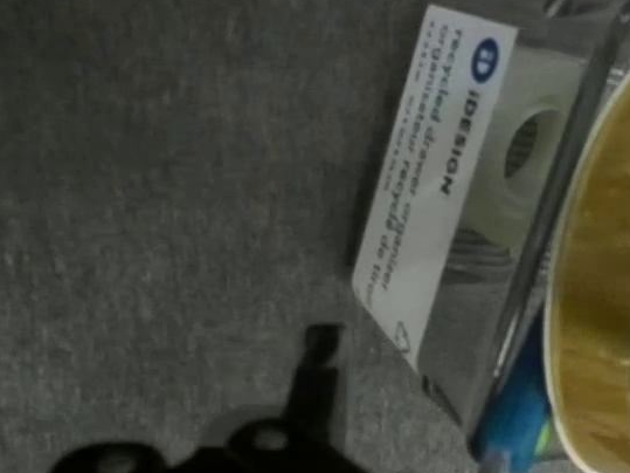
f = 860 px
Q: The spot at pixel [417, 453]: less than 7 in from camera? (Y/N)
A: N.
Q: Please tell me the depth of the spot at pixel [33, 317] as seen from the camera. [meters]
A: The camera is 0.205 m from the spot at pixel [33, 317].
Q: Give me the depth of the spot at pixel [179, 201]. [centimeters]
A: The spot at pixel [179, 201] sits about 21.0 cm away.
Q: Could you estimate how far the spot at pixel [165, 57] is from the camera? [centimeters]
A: That's 19.5 cm.
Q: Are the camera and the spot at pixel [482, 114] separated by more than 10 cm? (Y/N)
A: Y.
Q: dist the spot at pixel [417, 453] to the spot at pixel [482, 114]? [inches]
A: Around 5.4 in.
